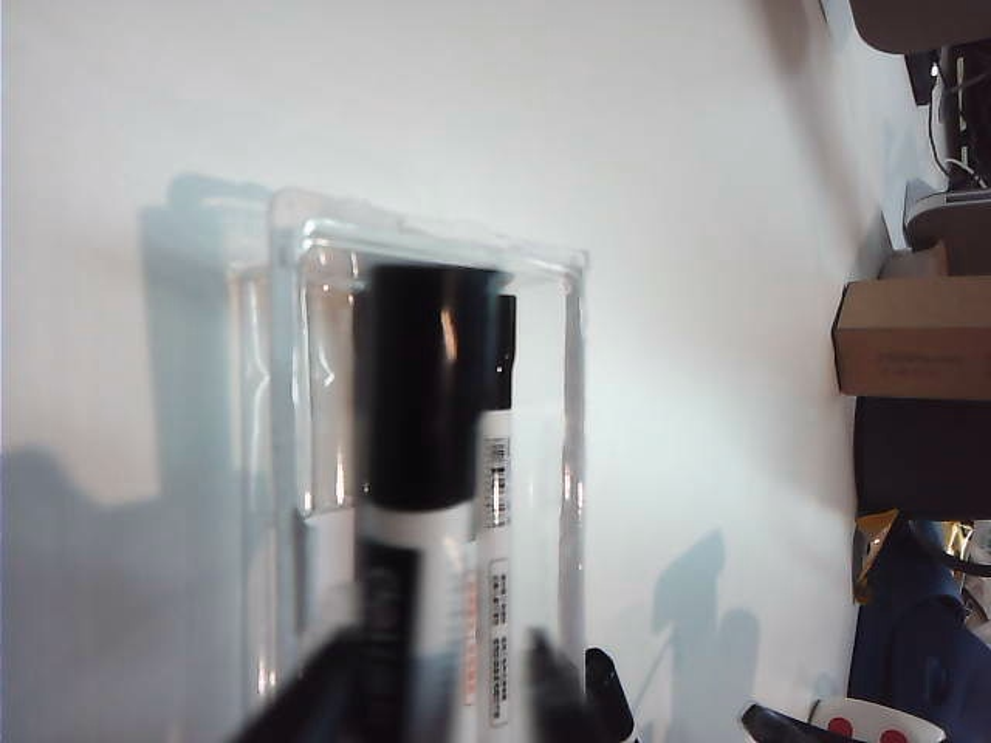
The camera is 13 cm above the table.
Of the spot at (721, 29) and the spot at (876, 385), the spot at (876, 385) is higher.
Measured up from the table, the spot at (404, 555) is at 2 cm.
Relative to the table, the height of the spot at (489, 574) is 2 cm.
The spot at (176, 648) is 0 cm above the table.
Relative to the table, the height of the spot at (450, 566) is 2 cm.
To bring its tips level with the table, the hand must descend 7 cm.
